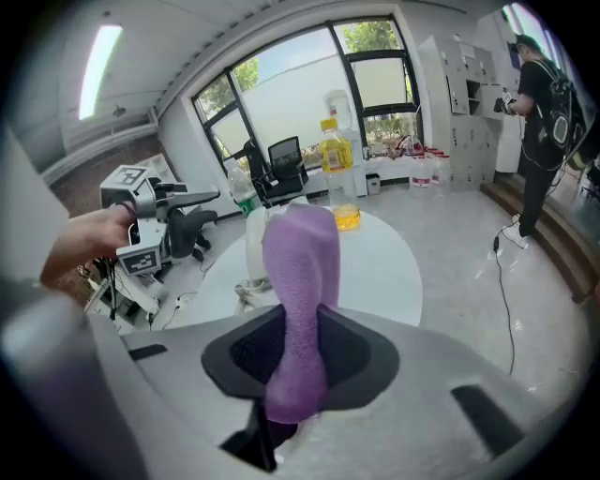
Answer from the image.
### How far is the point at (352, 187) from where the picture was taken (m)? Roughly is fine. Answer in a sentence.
From the lens, the point at (352, 187) is about 0.3 meters away.

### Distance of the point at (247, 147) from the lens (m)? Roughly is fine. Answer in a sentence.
The z-distance from the camera to the point at (247, 147) is 1.8 meters.

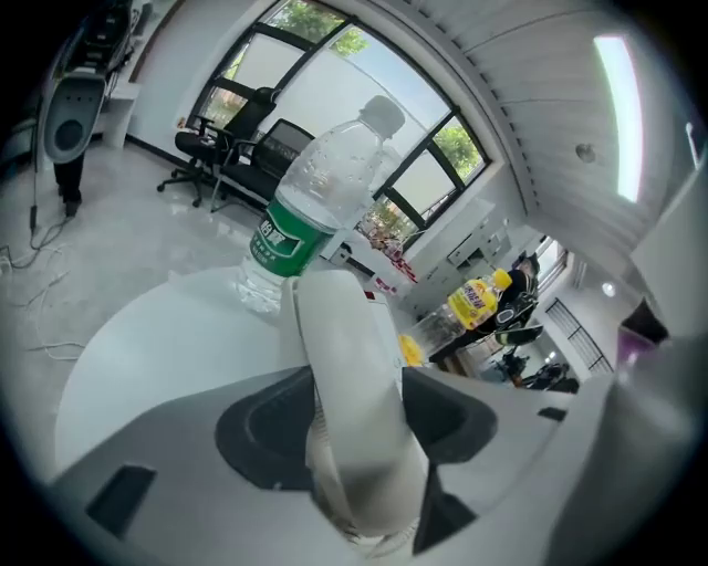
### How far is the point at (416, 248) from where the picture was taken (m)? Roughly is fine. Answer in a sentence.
From the lens, the point at (416, 248) is about 2.4 meters away.

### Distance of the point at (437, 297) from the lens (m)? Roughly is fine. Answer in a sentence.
The z-distance from the camera to the point at (437, 297) is 2.4 meters.

